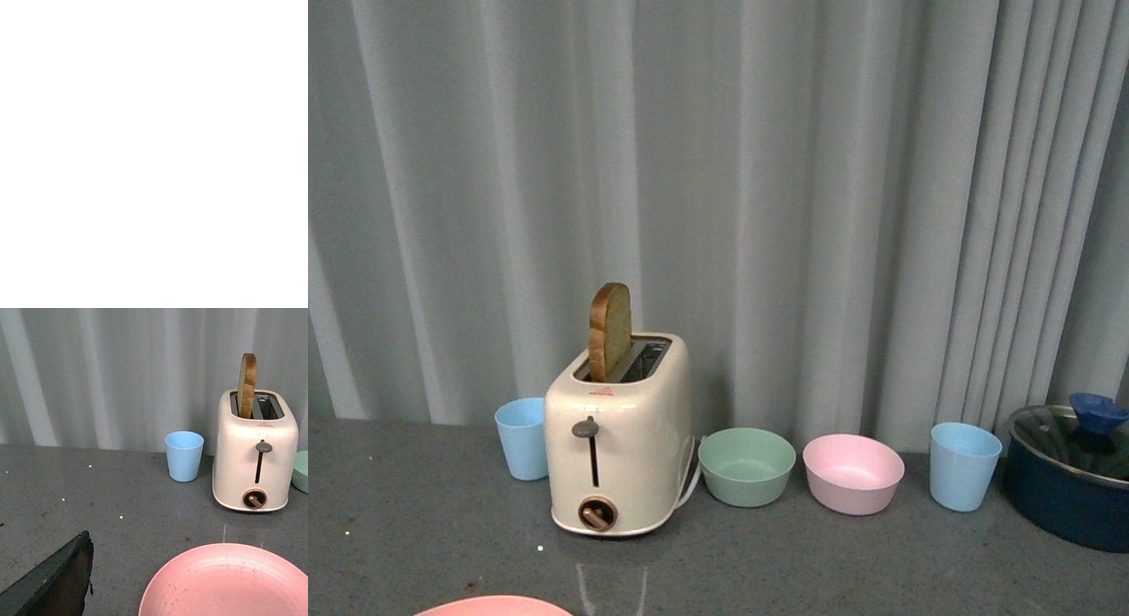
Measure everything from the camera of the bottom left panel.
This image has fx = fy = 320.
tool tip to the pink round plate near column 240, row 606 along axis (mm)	184
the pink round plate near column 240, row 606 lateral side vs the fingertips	right
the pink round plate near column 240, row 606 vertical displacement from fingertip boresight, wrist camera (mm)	down: 271
